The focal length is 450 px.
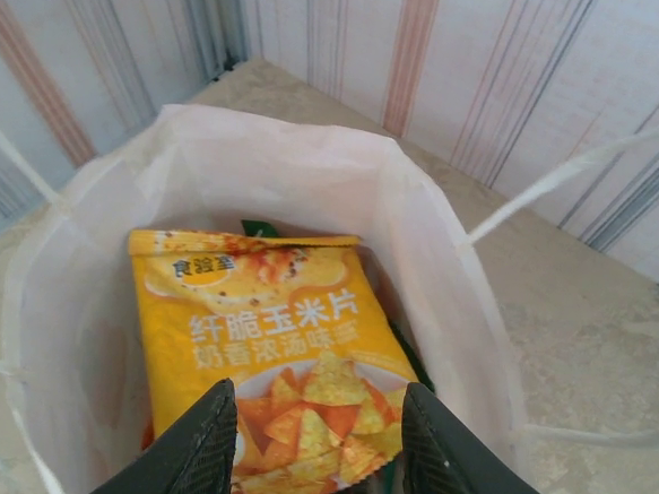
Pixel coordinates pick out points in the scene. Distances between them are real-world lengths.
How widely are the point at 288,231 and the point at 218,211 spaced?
48 millimetres

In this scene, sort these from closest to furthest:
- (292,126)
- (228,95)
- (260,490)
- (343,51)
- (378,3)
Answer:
(260,490)
(292,126)
(378,3)
(343,51)
(228,95)

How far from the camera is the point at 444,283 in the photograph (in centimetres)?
19.5

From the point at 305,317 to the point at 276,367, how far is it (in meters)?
0.03

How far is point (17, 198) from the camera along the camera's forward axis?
54.6cm

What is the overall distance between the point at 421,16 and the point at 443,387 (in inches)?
14.86

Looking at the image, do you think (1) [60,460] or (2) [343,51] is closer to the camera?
(1) [60,460]

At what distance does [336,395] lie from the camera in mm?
204

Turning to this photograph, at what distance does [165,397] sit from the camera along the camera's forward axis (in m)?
0.19

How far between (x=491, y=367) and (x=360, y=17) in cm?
44.2

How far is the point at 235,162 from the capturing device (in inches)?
9.53

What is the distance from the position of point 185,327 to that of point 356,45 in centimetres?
42.6

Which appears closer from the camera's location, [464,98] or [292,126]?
[292,126]

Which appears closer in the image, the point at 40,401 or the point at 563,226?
the point at 40,401

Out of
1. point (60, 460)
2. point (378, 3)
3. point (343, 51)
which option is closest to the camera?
point (60, 460)

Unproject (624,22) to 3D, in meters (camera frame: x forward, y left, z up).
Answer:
(0.342, -0.222, 0.169)

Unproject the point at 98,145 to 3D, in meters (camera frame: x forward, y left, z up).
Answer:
(0.601, 0.316, 0.139)

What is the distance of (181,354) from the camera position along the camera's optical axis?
0.20m

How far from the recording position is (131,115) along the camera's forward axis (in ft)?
2.03

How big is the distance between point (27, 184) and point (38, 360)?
480 mm

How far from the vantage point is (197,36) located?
630mm

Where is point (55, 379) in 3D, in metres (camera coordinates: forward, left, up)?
(0.178, 0.113, -0.054)

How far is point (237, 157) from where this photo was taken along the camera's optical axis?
23.8 cm
